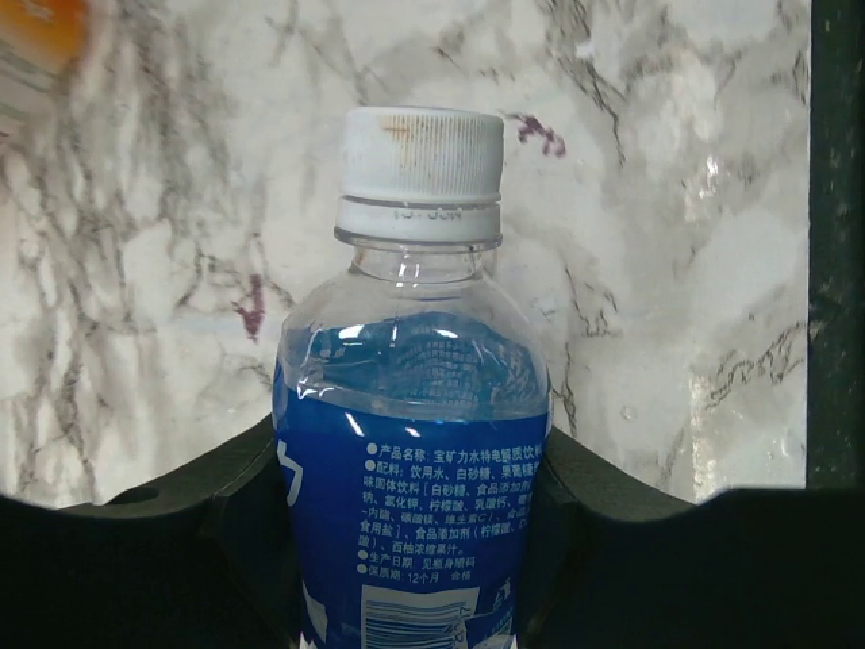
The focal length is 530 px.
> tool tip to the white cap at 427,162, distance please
7.8 cm
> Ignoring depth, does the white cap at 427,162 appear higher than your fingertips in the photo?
yes
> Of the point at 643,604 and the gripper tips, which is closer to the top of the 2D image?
the gripper tips
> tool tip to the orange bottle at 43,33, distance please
22.1 cm
